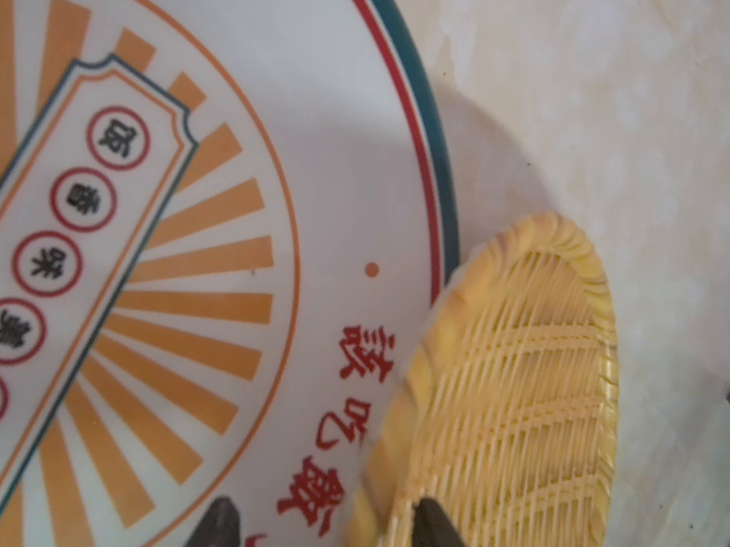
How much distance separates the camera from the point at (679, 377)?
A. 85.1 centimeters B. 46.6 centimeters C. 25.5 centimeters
C. 25.5 centimeters
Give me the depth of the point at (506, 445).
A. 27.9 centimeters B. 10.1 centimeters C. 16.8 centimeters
C. 16.8 centimeters
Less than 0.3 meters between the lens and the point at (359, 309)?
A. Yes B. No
A. Yes
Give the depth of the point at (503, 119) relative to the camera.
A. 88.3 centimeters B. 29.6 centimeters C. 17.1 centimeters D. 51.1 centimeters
C. 17.1 centimeters
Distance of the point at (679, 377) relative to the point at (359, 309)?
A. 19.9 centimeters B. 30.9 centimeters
A. 19.9 centimeters
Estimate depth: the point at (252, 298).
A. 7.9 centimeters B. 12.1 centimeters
B. 12.1 centimeters
